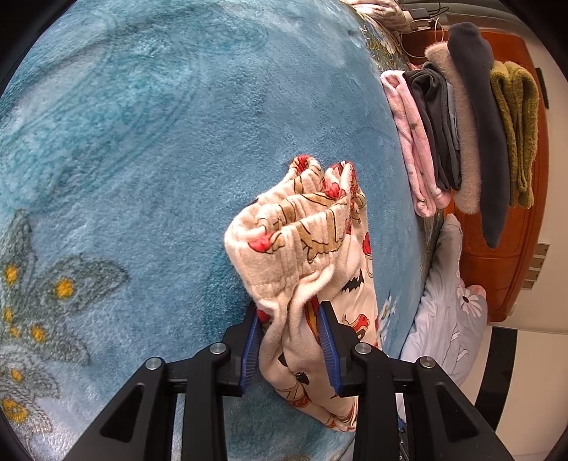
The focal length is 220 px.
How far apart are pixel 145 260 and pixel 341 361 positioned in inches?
3.40

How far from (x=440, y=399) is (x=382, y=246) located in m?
0.239

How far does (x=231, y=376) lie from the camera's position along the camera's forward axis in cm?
6.4

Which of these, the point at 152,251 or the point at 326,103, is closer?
the point at 152,251

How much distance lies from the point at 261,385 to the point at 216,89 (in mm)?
186

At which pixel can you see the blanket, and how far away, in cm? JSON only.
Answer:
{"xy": [141, 124], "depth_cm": 6.6}

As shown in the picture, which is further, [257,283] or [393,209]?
[393,209]

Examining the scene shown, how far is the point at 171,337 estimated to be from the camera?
84mm

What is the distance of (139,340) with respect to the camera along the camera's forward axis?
2.86 inches

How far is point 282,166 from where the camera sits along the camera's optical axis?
12.7 cm

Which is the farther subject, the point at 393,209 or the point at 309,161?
the point at 393,209

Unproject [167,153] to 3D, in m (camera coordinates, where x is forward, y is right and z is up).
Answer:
(0.077, -0.051, 0.041)

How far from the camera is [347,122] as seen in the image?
18.2cm

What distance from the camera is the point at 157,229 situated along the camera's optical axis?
78mm

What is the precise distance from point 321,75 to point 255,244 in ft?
0.564

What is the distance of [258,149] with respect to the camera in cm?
11.3

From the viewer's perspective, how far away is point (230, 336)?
83mm

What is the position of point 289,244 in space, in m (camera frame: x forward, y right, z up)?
(0.093, 0.001, 0.001)

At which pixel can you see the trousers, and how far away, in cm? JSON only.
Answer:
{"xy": [302, 227], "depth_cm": 9.9}
